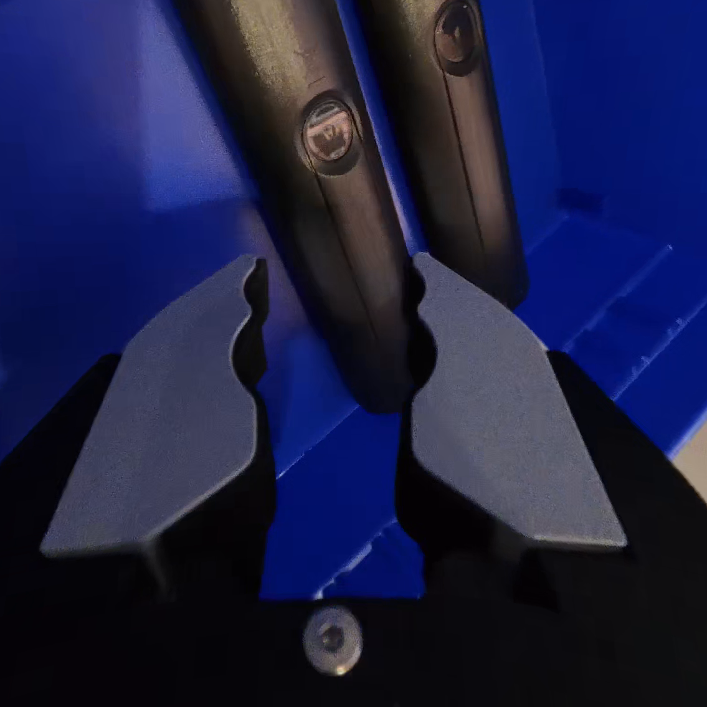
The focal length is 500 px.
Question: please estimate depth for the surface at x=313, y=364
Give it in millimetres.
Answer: approx. 210mm

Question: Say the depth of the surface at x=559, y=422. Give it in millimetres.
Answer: approx. 83mm

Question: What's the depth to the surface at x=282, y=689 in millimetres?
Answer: approx. 51mm

